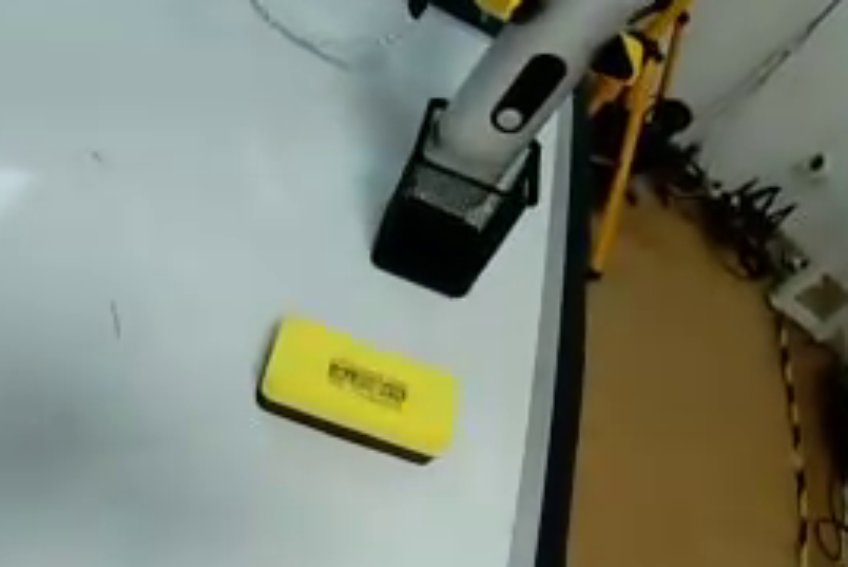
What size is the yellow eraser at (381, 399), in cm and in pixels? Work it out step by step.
Actual size ≈ 10.6 cm
Opposite edges: (271, 358), (451, 426)
Size in pixels = sqrt((451 - 271)^2 + (426 - 358)^2) = 192 px
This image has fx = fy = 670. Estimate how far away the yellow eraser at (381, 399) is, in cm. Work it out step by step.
Depth = focal length * actual size / size in pixels = 670 * 10.6 / 192 = 37.0 cm
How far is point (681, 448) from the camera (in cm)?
170.4
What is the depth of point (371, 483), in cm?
36.3
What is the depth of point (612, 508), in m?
1.49
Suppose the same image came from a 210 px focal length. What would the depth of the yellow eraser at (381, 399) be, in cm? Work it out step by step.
Depth = focal length * actual size / size in pixels = 210 * 10.6 / 192 = 11.6 cm
